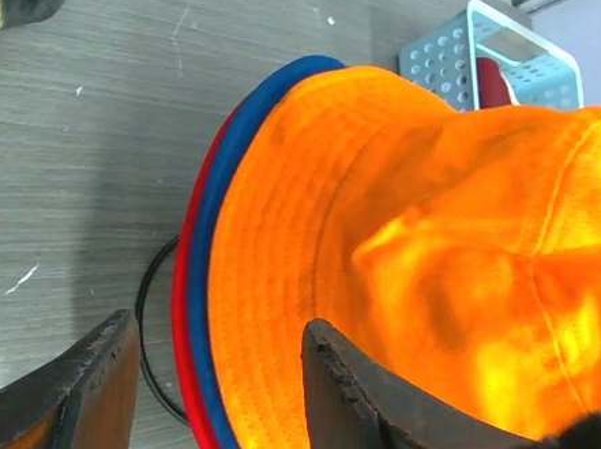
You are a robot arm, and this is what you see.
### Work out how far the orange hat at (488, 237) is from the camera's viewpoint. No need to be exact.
20 cm.

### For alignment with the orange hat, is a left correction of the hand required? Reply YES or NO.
NO.

